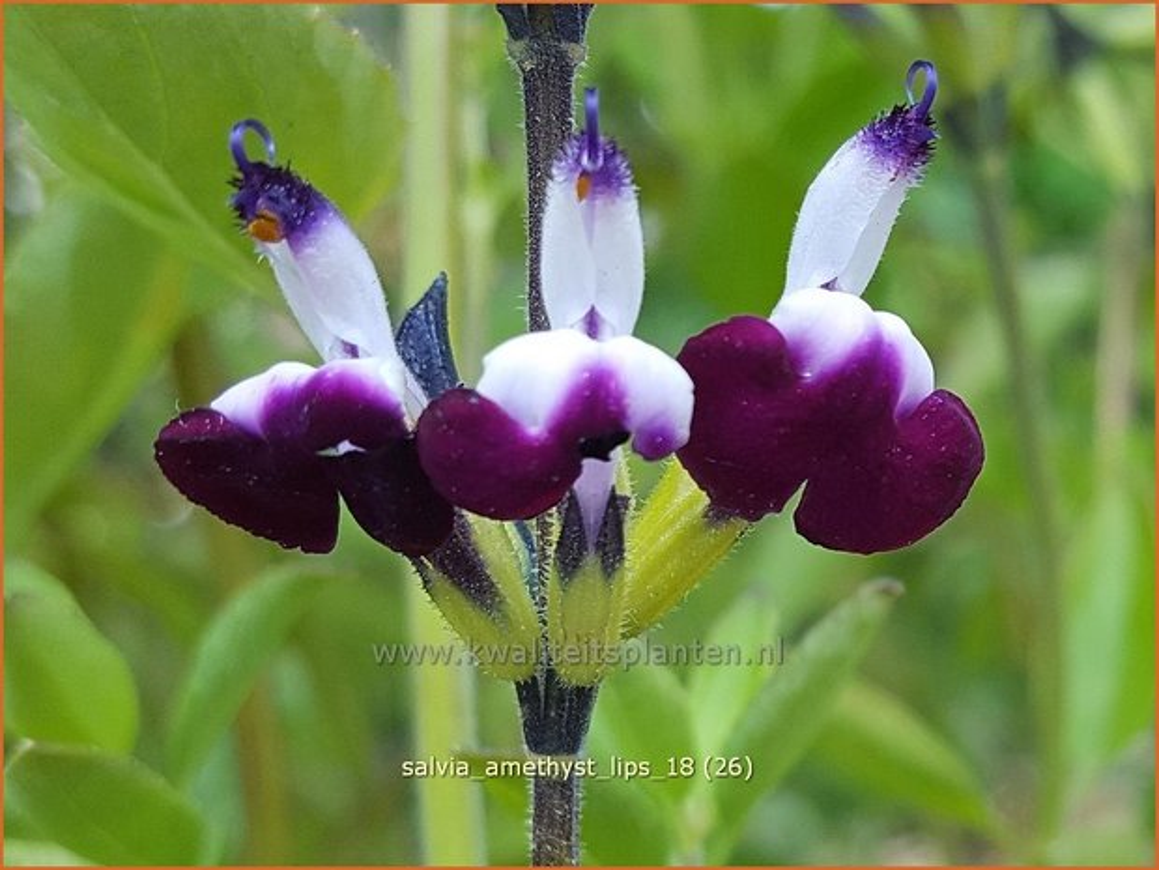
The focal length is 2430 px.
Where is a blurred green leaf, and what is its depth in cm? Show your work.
Pixel: (1107, 631)
Edge pixels: (1088, 777), (1115, 485)
Size in the image = √((1115 − 1088)² + (777 − 485)²) = 293 px
Actual size ≈ 2.8 cm
Distance from the camera = focal length × actual size / size in the image = 2430 × 2.8 / 293 = 23.2 cm
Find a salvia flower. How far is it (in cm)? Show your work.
Pixel: (836, 373)
Edge pixels: (814, 541), (918, 62)
Size in the image = √((918 − 814)² + (541 − 62)²) = 490 px
Actual size ≈ 2.7 cm
Distance from the camera = focal length × actual size / size in the image = 2430 × 2.7 / 490 = 13.4 cm
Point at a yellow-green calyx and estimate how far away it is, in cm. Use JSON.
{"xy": [672, 549], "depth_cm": 14.0}
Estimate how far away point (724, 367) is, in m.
0.13
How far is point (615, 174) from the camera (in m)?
0.13
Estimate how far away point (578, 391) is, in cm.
12.5
